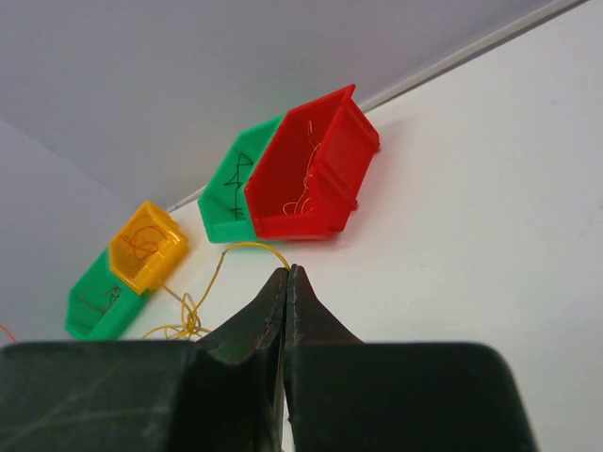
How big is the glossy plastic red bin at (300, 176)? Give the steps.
Real span ≈ 18.2 cm
Edges: (277, 238), (354, 102)
Apparent span = √((354 - 277)² + (238 - 102)²) = 156 px
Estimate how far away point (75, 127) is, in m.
0.775
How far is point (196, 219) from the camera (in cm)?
73.6
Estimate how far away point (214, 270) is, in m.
0.560
